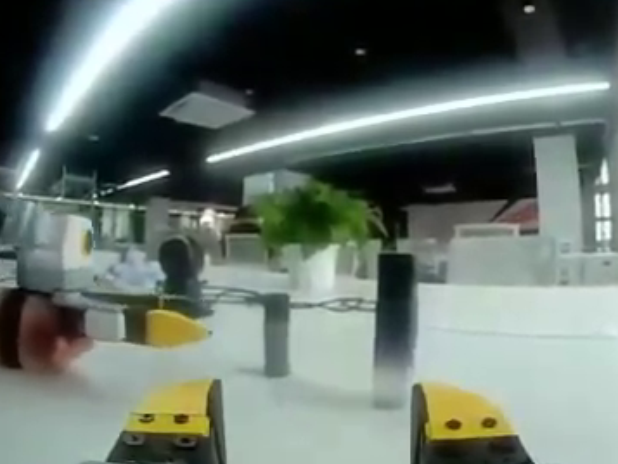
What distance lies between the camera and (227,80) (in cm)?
343.4

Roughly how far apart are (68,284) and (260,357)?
0.748 ft

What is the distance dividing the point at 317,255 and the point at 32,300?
0.808 m

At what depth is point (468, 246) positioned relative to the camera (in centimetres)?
144.3

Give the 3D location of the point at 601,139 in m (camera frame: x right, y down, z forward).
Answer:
(3.964, -1.204, 3.698)

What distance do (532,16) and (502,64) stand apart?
73.2 cm

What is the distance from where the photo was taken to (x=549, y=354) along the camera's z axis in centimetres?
34.3

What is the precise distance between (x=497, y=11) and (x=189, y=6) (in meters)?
2.349

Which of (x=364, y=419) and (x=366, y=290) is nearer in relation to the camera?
(x=364, y=419)

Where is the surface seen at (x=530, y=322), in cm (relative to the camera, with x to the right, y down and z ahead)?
(35.5, 15.3, 50.4)

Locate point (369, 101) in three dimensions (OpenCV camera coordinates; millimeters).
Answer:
(657, -1430, 3802)

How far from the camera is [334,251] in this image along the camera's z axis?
1051 mm

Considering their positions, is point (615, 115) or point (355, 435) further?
point (615, 115)

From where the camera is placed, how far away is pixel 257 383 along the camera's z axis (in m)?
0.323

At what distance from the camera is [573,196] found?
3.790 metres

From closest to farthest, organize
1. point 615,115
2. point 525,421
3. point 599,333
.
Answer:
point 525,421 → point 599,333 → point 615,115

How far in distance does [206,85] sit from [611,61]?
4117 mm

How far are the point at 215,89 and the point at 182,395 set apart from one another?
3923mm

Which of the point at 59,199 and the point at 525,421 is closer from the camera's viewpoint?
the point at 525,421

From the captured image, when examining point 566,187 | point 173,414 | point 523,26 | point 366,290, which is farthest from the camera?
point 566,187

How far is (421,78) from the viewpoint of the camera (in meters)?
3.262

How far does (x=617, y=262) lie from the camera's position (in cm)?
182.6

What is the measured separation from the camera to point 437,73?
3.132 m
